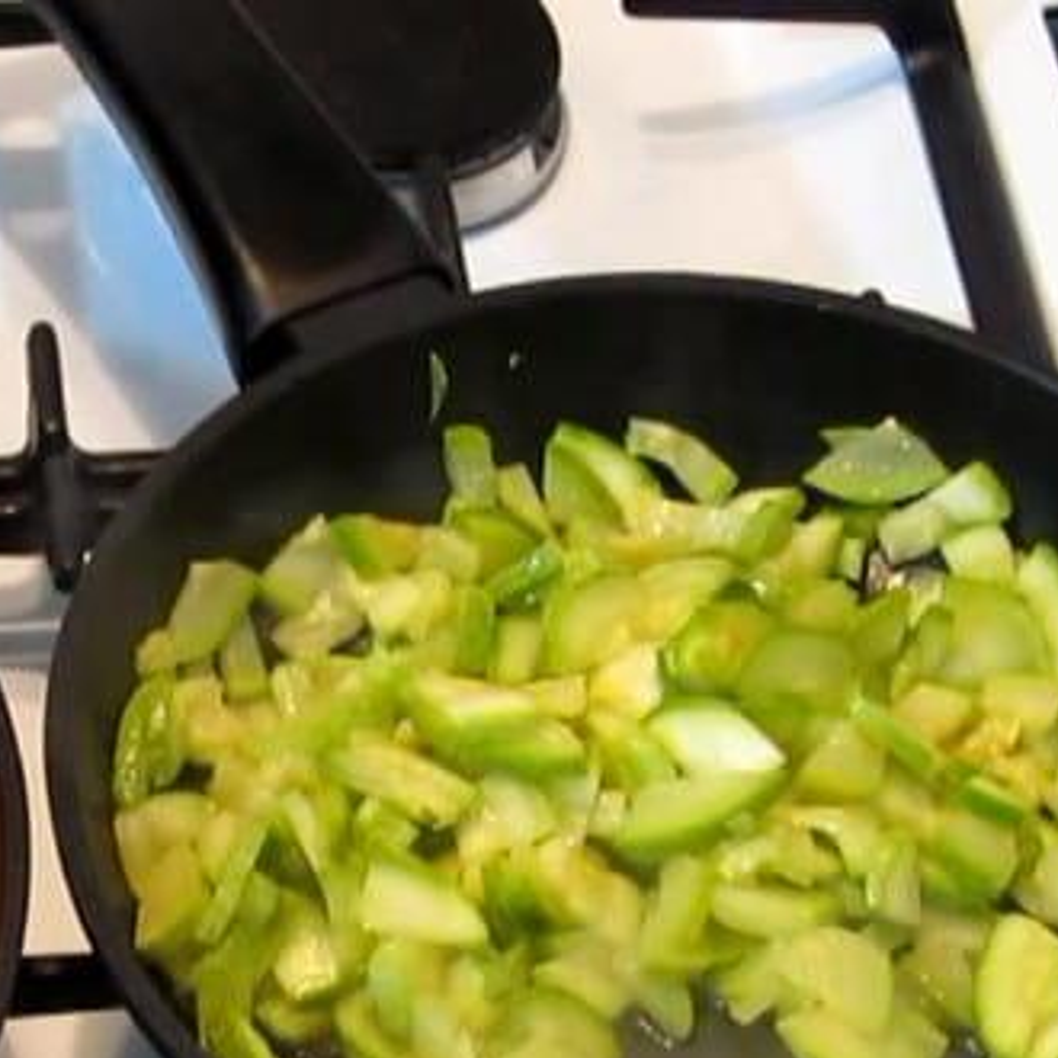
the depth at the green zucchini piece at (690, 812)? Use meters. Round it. 0.86 m
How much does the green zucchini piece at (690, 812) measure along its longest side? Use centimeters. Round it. 3 cm
